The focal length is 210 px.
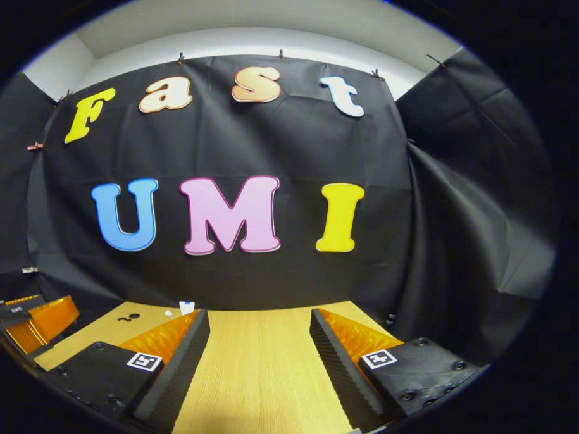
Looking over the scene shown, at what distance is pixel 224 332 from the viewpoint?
0.599 metres

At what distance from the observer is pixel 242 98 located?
2.285 feet

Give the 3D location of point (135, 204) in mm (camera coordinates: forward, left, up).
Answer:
(603, 575, 60)

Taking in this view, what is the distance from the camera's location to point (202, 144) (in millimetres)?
667

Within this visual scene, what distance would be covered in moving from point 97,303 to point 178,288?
1.596 feet

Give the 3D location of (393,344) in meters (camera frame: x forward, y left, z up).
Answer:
(0.081, -0.063, -0.079)

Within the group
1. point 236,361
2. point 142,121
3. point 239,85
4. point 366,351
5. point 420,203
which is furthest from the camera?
point 420,203

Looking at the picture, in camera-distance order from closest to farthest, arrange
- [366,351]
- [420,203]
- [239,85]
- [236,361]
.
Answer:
[366,351], [236,361], [239,85], [420,203]

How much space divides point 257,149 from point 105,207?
2.184 ft

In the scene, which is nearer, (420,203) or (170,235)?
(170,235)

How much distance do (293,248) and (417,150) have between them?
802 mm

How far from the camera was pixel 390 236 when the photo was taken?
2.794 feet

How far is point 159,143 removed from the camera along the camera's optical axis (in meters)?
0.618

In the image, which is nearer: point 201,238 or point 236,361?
point 236,361

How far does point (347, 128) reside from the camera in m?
0.789

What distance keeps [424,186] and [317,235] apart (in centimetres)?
58.8

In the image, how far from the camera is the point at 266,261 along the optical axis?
30.06 inches

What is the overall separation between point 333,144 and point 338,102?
26.2cm

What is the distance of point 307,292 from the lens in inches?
32.39

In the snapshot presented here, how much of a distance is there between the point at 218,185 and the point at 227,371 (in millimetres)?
690

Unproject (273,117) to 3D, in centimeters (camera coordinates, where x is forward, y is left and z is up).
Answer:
(71.6, 5.0, 44.4)

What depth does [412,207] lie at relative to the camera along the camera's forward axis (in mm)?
863

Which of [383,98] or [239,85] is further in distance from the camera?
[383,98]
